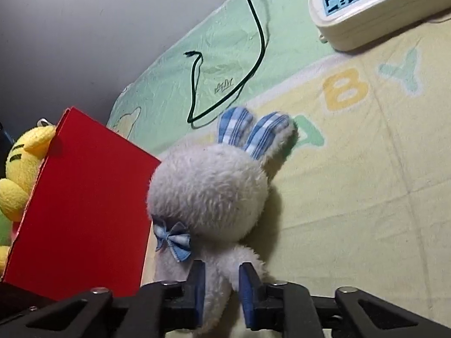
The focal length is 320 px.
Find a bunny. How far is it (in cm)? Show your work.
Location: (208, 194)
Opposite edges: (147, 202), (254, 225)
Apparent span = √((254 - 147)² + (225 - 202)²) = 109 px
Physical span ≈ 6.8 cm
Distance = focal length × physical span / apparent span = 320 × 6.8 / 109 = 20.0 cm
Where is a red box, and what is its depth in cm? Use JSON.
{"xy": [84, 227], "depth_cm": 27.3}
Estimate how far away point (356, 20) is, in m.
0.195
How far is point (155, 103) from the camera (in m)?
0.500
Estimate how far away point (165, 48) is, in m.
0.607
